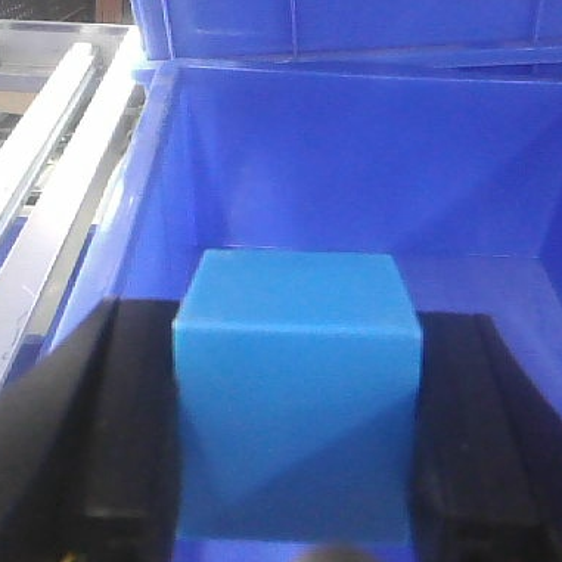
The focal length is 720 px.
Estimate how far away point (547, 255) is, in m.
0.633
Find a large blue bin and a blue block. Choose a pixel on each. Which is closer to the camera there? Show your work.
Large blue bin: pixel (530, 204), depth ≈ 62.4 cm
Blue block: pixel (297, 345), depth ≈ 9.9 cm
Compare the depths: 9.9 < 62.4
Closer: blue block
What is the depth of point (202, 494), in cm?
10.8
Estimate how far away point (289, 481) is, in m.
0.107
